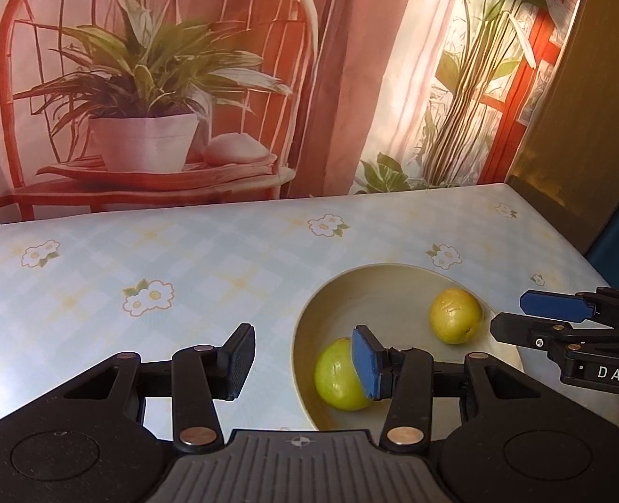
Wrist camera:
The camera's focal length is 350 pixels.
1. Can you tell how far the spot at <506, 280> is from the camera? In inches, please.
14.8in, roughly.
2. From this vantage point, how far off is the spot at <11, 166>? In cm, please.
Around 34.2cm.
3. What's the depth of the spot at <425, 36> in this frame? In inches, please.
The spot at <425, 36> sits about 16.6in away.
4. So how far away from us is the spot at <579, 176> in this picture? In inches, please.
Looks like 24.4in.
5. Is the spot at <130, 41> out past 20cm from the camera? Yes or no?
yes
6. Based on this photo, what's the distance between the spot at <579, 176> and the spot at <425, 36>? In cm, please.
About 51.1cm.
